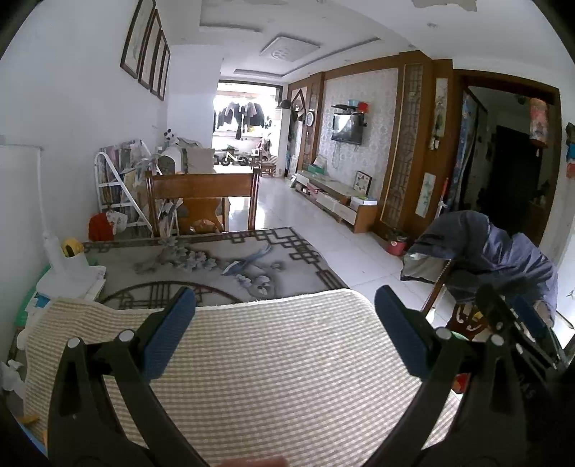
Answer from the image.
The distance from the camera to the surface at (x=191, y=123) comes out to 10 feet.
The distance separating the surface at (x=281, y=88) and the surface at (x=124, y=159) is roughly 16 feet.
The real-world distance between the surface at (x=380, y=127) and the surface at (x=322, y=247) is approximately 6 feet.
